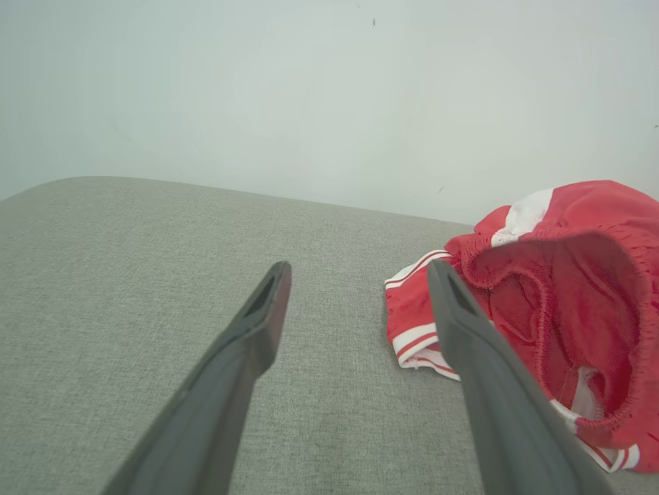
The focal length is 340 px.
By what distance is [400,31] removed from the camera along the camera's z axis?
557 mm

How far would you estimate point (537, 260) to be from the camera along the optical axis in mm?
240

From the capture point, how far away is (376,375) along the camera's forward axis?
230mm

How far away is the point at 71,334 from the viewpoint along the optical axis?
0.232 meters

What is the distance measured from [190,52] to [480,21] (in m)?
0.489

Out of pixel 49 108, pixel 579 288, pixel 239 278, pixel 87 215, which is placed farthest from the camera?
pixel 49 108

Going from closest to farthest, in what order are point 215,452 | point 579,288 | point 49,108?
point 215,452 < point 579,288 < point 49,108

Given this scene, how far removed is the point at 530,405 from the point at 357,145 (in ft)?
2.051

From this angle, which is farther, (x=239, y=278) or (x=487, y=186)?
(x=487, y=186)

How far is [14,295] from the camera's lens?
258 millimetres

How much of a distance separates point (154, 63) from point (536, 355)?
0.691m

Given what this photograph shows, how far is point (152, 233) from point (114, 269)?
6.5 cm

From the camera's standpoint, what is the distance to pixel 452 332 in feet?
0.261

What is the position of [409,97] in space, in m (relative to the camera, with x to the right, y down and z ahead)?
(0.146, -0.270, 0.602)

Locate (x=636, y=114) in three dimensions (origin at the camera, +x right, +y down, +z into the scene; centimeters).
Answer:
(60.1, -26.4, 59.7)

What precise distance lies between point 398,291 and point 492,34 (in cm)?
53.4

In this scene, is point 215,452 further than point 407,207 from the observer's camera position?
No

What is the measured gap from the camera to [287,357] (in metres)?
0.235

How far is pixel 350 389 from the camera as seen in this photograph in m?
0.220

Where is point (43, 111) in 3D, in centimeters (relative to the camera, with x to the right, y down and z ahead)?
(-50.7, -24.1, 61.7)

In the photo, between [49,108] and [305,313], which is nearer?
[305,313]

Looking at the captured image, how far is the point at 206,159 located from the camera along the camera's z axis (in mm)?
656

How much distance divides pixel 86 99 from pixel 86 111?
20 millimetres
